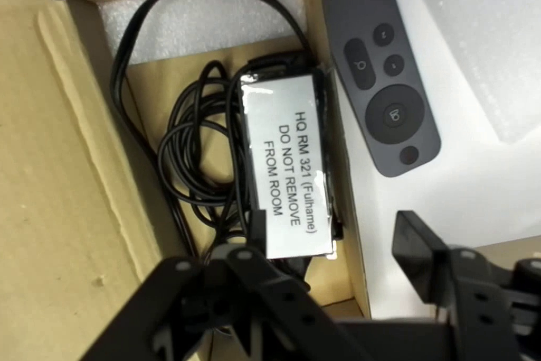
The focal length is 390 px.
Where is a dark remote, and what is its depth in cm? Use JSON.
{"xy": [372, 53], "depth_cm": 23.7}
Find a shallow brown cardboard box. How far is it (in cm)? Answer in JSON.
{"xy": [46, 236], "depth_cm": 20.2}
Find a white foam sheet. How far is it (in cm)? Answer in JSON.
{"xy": [193, 25], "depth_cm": 22.7}
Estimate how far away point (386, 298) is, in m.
0.309
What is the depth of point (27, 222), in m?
0.198
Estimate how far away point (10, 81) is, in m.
0.187
